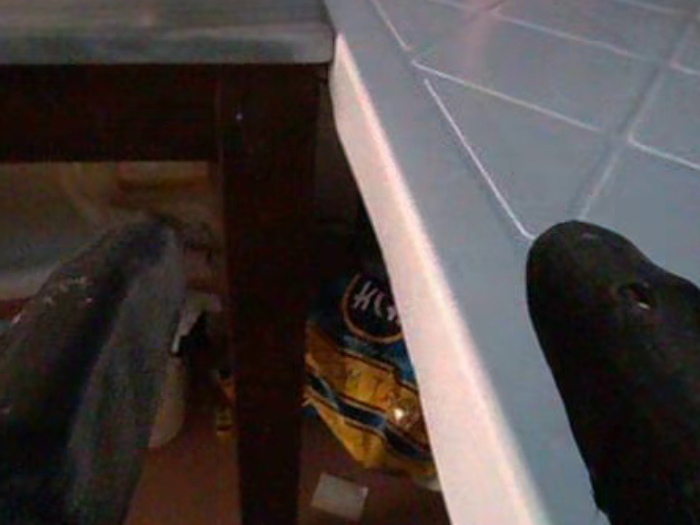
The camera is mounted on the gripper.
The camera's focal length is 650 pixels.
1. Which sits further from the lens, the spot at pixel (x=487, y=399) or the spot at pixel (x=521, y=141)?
The spot at pixel (x=521, y=141).
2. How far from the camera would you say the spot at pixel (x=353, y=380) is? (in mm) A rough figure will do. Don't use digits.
Eight hundred twenty-six millimetres.
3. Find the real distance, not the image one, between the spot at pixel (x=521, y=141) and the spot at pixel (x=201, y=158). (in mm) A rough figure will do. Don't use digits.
Two hundred twenty-three millimetres.
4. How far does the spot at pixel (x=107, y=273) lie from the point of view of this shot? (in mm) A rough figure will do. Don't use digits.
Seventy-seven millimetres.
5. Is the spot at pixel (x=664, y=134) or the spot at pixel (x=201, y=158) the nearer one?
The spot at pixel (x=664, y=134).
